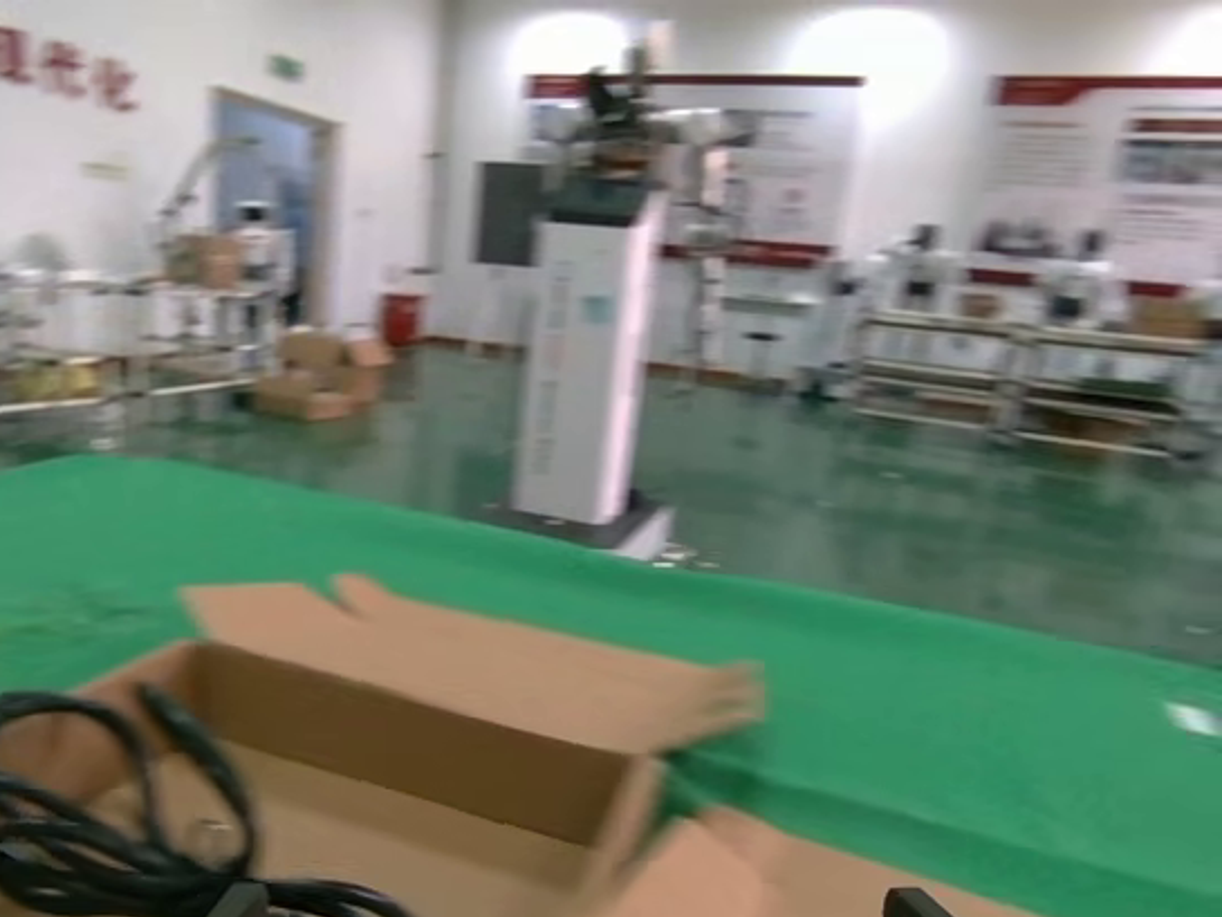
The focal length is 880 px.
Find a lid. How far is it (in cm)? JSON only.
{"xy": [528, 678], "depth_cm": 54.0}
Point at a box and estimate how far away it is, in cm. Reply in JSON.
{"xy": [447, 761], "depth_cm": 41.5}
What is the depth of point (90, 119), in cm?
483.8
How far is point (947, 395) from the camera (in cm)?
589.1
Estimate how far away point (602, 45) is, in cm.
622.0
